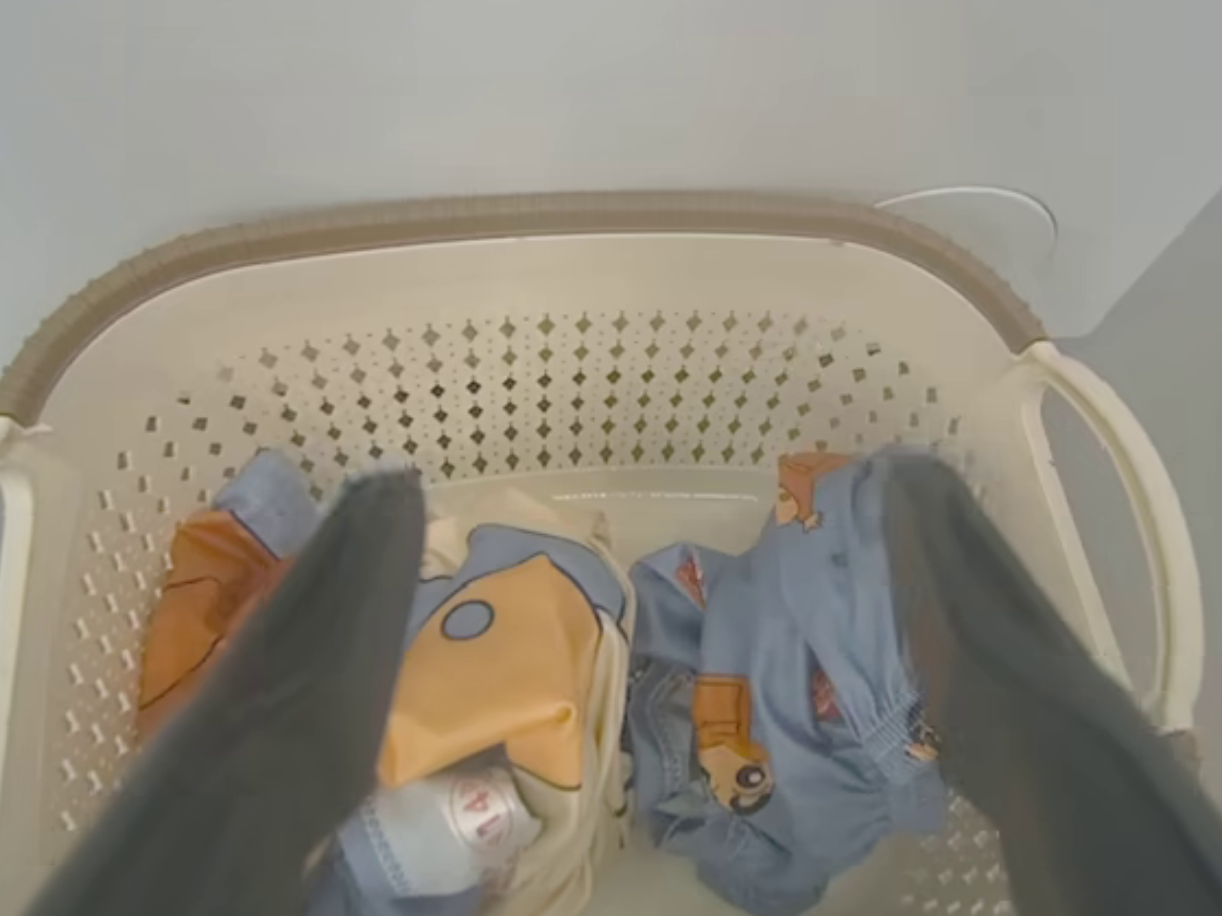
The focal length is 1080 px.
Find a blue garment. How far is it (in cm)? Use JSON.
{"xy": [777, 724], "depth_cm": 29.9}
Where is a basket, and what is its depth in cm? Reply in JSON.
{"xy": [582, 348], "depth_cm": 37.2}
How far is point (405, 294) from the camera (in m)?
0.33
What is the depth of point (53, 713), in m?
0.27
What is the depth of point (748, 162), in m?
0.33
